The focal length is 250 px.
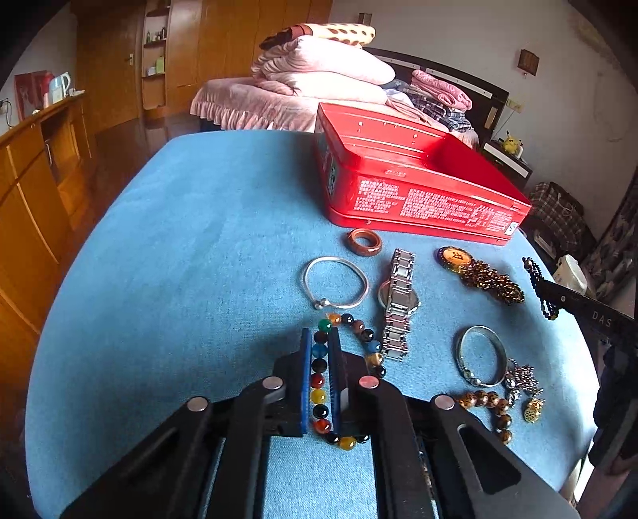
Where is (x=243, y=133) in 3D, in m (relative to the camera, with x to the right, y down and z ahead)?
(-0.125, -0.228, 0.345)

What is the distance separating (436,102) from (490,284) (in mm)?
1772

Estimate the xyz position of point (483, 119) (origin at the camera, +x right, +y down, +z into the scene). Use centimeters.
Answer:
(158.5, -147.5, 162.0)

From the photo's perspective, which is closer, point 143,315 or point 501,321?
point 143,315

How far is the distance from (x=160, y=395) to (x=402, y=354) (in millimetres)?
142

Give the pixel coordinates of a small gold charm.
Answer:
(532, 411)

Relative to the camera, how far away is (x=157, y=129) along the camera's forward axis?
1924 mm

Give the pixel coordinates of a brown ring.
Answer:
(364, 242)

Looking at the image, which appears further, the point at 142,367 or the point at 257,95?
the point at 257,95

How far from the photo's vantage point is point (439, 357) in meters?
0.14

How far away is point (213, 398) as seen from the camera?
0.11 metres

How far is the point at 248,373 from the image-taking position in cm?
12.0

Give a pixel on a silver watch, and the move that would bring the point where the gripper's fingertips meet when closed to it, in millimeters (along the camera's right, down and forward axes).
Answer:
(397, 304), offset (52, -14, 25)

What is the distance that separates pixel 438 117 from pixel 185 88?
9.303 feet

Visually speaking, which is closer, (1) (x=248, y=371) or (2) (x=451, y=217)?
(1) (x=248, y=371)

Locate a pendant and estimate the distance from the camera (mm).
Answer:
(479,276), 187 mm

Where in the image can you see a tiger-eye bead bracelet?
(492, 404)

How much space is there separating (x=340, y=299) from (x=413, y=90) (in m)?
1.96

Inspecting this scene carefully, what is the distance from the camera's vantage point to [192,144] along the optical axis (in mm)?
304

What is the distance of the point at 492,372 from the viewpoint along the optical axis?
135 millimetres

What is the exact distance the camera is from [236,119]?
1132 mm

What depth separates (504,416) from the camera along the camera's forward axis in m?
0.11

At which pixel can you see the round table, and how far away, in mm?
[180,260], 162 mm
